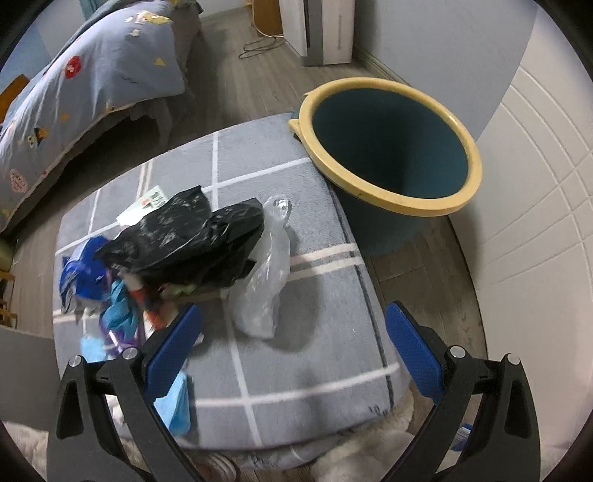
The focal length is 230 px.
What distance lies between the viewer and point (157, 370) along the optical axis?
6.1cm

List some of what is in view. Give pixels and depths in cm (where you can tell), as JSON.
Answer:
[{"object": "grey checked cushion", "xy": [315, 371], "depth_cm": 18.4}, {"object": "black plastic bag", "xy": [185, 237], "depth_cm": 15.2}, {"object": "clear plastic bag", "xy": [265, 282]}, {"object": "white tiled wall", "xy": [537, 223]}]

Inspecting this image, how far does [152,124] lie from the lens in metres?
0.710

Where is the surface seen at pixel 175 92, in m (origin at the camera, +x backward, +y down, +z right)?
(-0.505, -0.450, -0.353)

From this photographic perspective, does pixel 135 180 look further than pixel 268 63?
No

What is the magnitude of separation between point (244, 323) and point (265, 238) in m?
0.069

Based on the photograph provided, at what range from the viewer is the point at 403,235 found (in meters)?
0.341

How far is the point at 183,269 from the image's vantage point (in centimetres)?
15.3

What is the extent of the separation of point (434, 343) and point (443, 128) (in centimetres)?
36.0

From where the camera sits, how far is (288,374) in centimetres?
18.5

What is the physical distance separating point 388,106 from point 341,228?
26.8 cm

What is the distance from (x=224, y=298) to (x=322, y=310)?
98 millimetres

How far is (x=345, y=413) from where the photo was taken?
16.4cm

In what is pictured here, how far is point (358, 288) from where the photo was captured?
20.7cm

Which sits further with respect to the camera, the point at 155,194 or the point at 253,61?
the point at 253,61

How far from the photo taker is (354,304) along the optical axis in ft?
0.665

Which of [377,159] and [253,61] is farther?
[253,61]

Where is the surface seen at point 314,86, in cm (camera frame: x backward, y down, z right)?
(-70.7, -58.7, 8.0)
